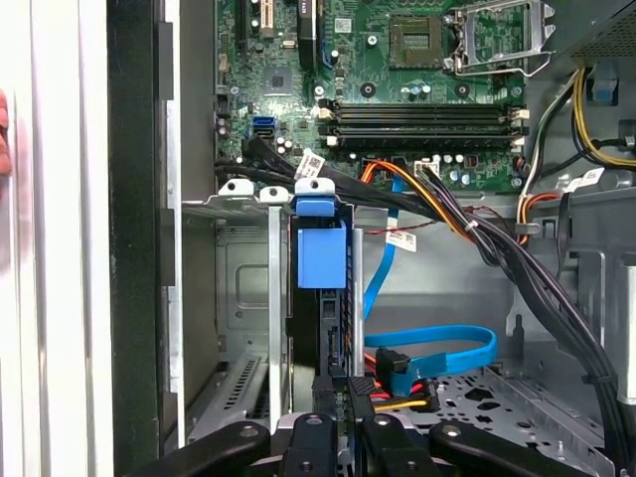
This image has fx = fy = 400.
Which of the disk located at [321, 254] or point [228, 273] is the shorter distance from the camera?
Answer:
the disk located at [321, 254]
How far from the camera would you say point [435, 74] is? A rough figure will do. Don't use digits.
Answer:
thirty-one centimetres
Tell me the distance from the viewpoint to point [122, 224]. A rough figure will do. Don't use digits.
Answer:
sixteen centimetres
